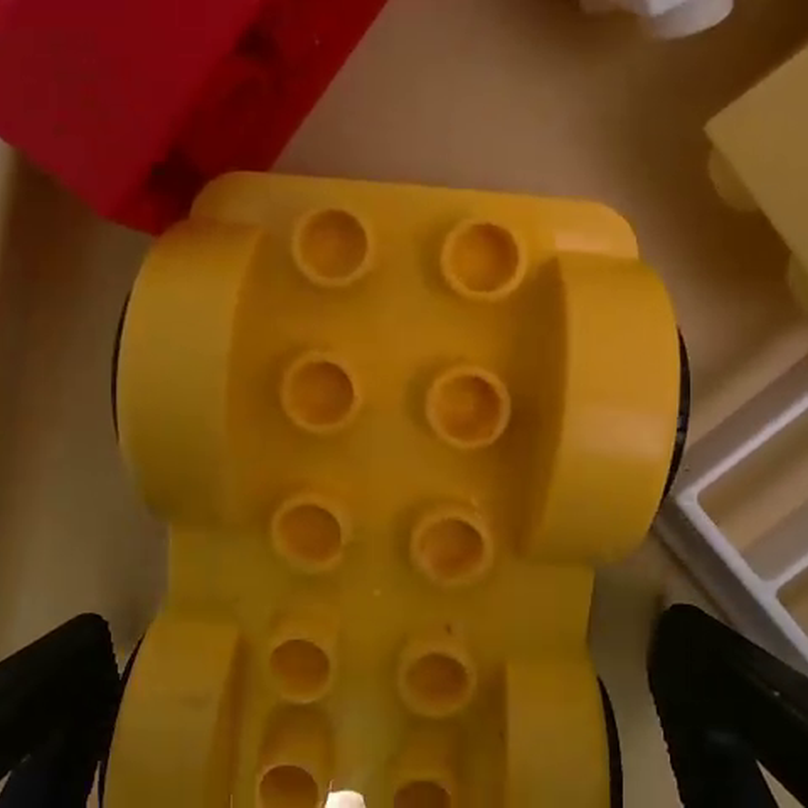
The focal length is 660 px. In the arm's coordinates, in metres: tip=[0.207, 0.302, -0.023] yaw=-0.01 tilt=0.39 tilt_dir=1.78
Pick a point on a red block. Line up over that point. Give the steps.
Red block: at (140, 100)
Going straight down, the gripper lands at: (384, 648)
Error right in the image ≈ -0.021 m
Error up in the image ≈ 0.066 m
Image right, in the arm's axes = (cos(yaw), sin(yaw)) = (cos(-0.01), sin(-0.01)) = (1.000, -0.010)
Image up, in the arm's axes = (-sin(yaw), cos(yaw)) = (0.010, 1.000)
Move = error right × image right + error up × image up = -0.021 × (1.000, -0.010) + 0.066 × (0.010, 1.000) = (-0.020, 0.066) m
New position = tip + move = (0.207, 0.302) + (-0.020, 0.066) = (0.187, 0.368) m
Distance to move = √((-0.020)² + 0.066²) = 0.069 m
Lined up already (within 0.02 m)? 0.069 ≥ 0.02, so no
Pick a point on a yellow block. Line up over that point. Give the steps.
Yellow block: at (398, 394)
Going straight down, the gripper lands at: (384, 648)
Error right in the image ≈ 0.004 m
Error up in the image ≈ 0.037 m
Image right, in the arm's axes = (cos(yaw), sin(yaw)) = (cos(-0.01), sin(-0.01)) = (1.000, -0.010)
Image up, in the arm's axes = (-sin(yaw), cos(yaw)) = (0.010, 1.000)
Move = error right × image right + error up × image up = 0.004 × (1.000, -0.010) + 0.037 × (0.010, 1.000) = (0.004, 0.037) m
New position = tip + move = (0.207, 0.302) + (0.004, 0.037) = (0.211, 0.339) m
Distance to move = √(0.004² + 0.037²) = 0.037 m
Lined up already (within 0.02 m)? 0.037 ≥ 0.02, so no
